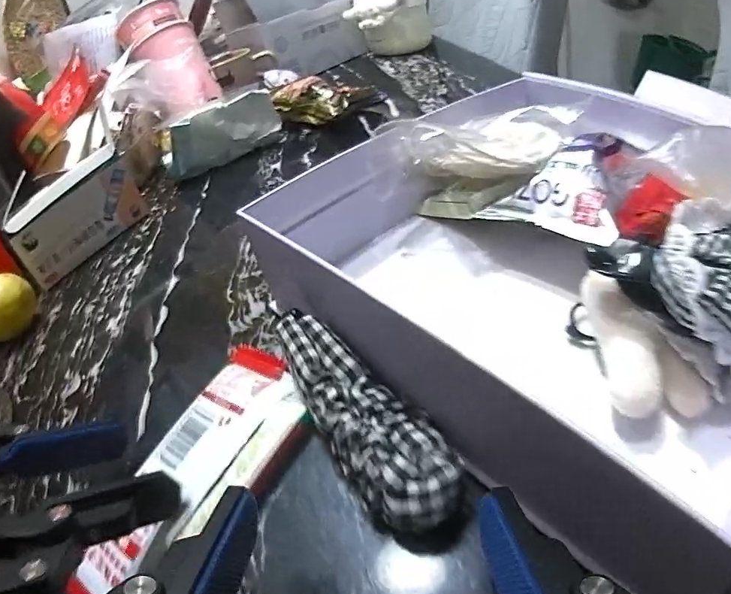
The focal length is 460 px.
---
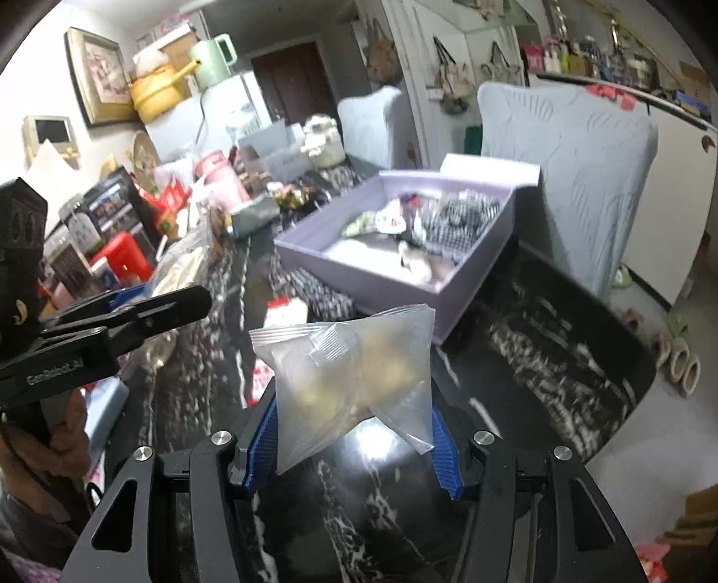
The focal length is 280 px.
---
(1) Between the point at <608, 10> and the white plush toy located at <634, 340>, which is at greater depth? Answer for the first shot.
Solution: The point at <608, 10>.
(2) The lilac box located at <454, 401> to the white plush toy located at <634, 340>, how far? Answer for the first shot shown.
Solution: 7.1 centimetres.
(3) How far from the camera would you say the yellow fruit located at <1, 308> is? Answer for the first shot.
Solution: 26.0 centimetres.
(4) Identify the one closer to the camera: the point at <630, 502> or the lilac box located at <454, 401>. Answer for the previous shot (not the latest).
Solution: The point at <630, 502>.
